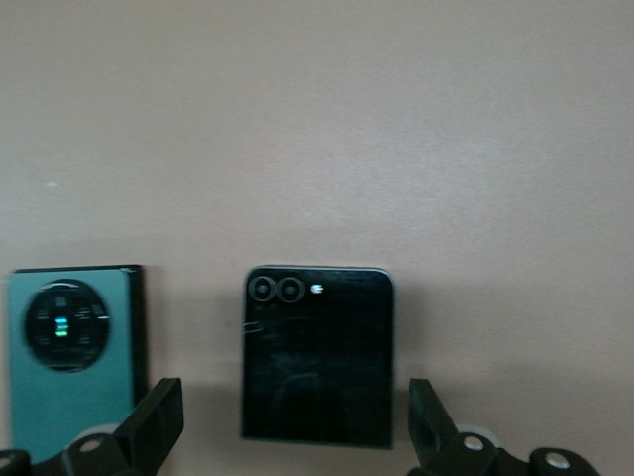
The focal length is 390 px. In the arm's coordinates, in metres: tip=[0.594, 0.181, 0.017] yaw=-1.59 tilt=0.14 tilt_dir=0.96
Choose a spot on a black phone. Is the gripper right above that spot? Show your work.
Black phone: at (318, 358)
Going straight down, the gripper lands at: (301, 376)
Offset right in the image ≈ 0.008 m
Offset up in the image ≈ 0.008 m
Image right, in the arm's axes = (cos(yaw), sin(yaw)) = (cos(-1.59), sin(-1.59)) = (-0.019, -1.000)
Image up, in the arm's axes = (-sin(yaw), cos(yaw)) = (1.000, -0.019)
Move = offset right × image right + offset up × image up = 0.008 × (-0.019, -1.000) + 0.008 × (1.000, -0.019) = (0.008, -0.008) m
Goal = tip + move = (0.594, 0.181) + (0.008, -0.008) = (0.602, 0.173) m
Distance to move = √(0.008² + (-0.008)²) = 0.011 m
Lined up (within 0.02 m)? 0.011 < 0.02, so yes
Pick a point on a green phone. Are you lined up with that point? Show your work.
Green phone: at (68, 347)
Going straight down, the gripper lands at: (301, 376)
Offset right in the image ≈ -0.120 m
Offset up in the image ≈ 0.011 m
Image right, in the arm's axes = (cos(yaw), sin(yaw)) = (cos(-1.59), sin(-1.59)) = (-0.019, -1.000)
Image up, in the arm's axes = (-sin(yaw), cos(yaw)) = (1.000, -0.019)
Move = offset right × image right + offset up × image up = -0.120 × (-0.019, -1.000) + 0.011 × (1.000, -0.019) = (0.013, 0.120) m
Goal = tip + move = (0.594, 0.181) + (0.013, 0.120) = (0.607, 0.301) m
Distance to move = √(0.013² + 0.120²) = 0.121 m
Lined up (within 0.02 m)? 0.121 ≥ 0.02, so no
